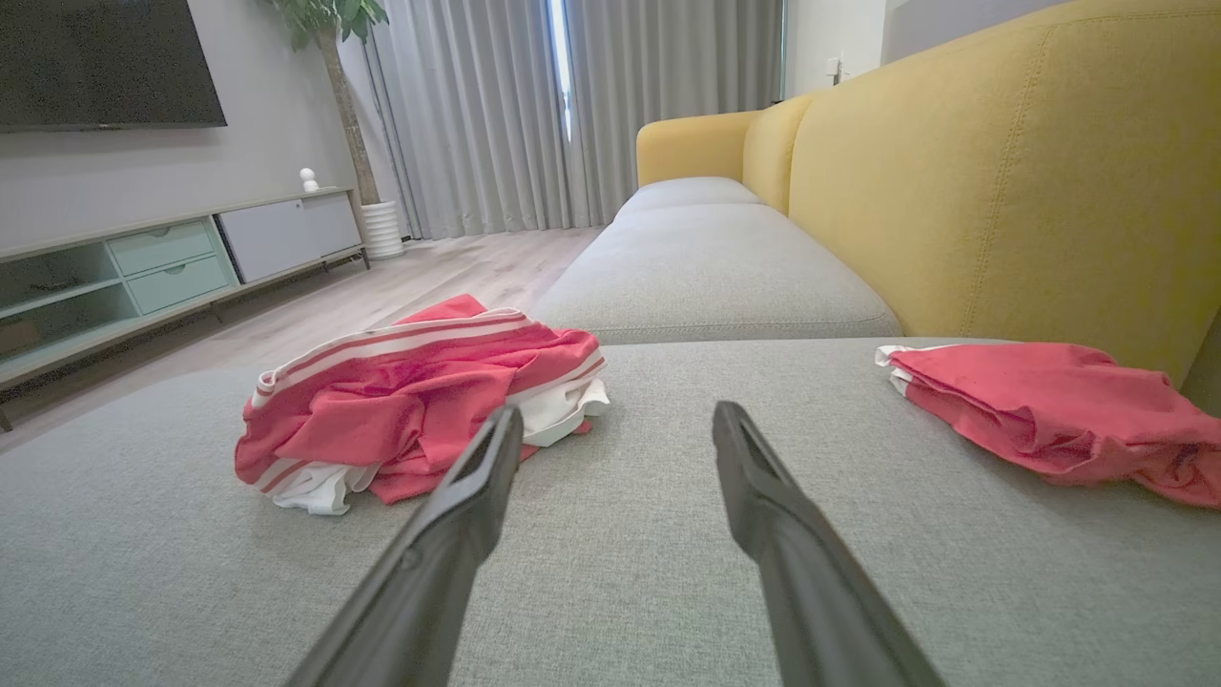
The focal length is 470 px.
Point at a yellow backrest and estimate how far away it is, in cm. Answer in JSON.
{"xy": [1006, 179], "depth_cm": 48.7}
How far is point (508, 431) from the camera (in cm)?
9.6
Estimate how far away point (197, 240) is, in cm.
190.6
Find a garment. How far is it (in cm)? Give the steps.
Position in the image: (366, 413)
Endpoints: (235, 464), (597, 341)
Size in the image = √((597 - 235)² + (464 - 341)²) = 382 px
True size ≈ 23.1 cm
Distance from the camera = focal length · true size / size in the image = 470 · 23.1 / 382 = 28.4 cm
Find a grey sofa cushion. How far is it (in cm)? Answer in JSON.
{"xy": [701, 273], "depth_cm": 74.3}
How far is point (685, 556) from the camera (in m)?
0.228
